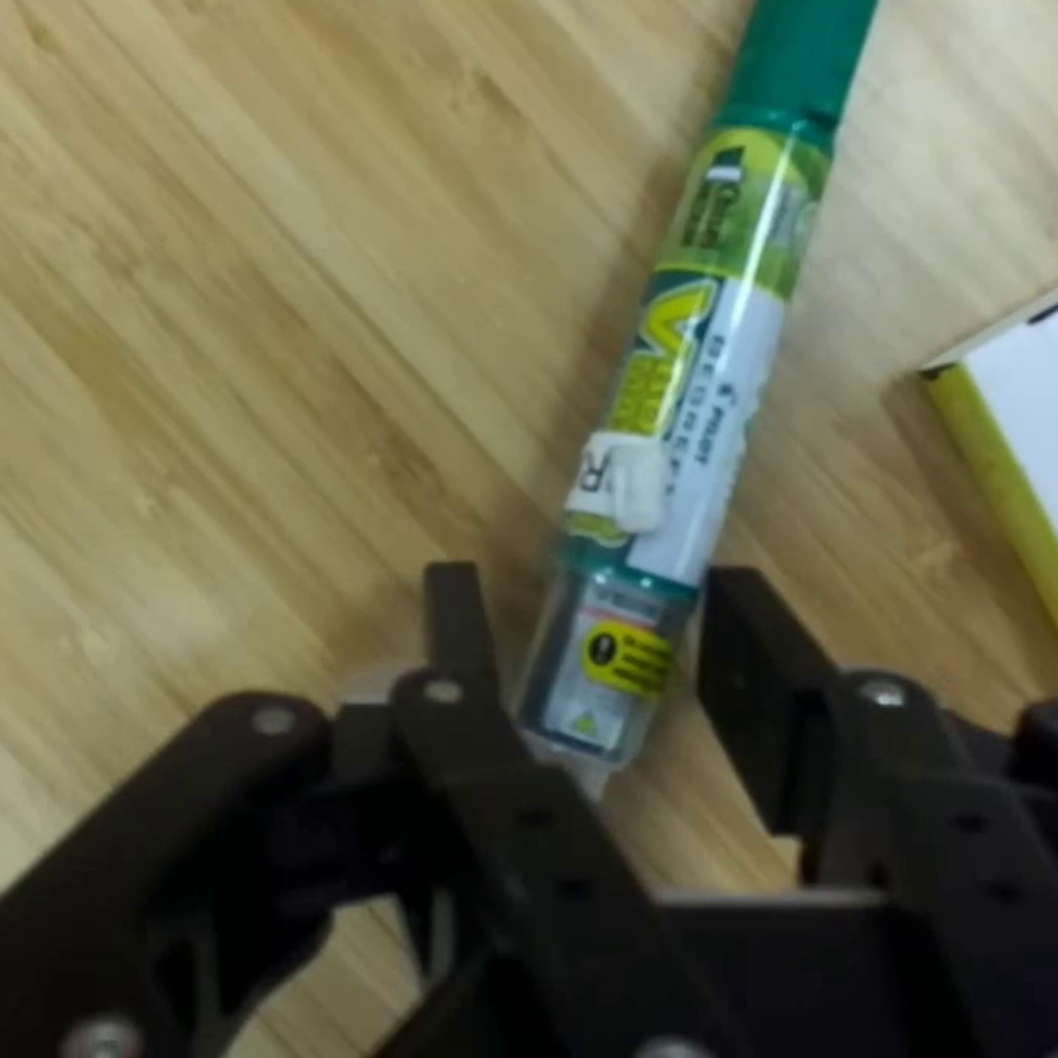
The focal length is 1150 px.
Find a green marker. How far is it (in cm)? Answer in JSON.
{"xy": [702, 338], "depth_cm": 15.9}
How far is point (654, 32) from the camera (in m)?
0.180
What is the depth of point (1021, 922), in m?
0.085
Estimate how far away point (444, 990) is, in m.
0.089
